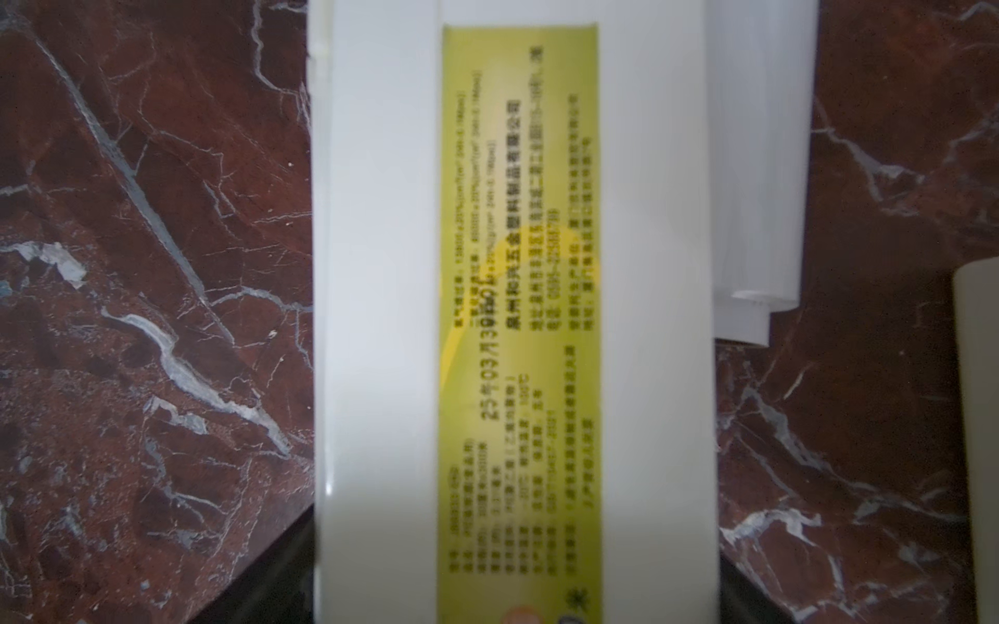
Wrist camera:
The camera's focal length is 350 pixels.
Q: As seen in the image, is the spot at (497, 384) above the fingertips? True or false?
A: true
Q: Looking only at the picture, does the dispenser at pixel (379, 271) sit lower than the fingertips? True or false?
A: false
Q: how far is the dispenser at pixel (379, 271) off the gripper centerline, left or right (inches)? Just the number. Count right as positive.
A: -0.8
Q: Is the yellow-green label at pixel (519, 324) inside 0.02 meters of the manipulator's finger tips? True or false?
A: false
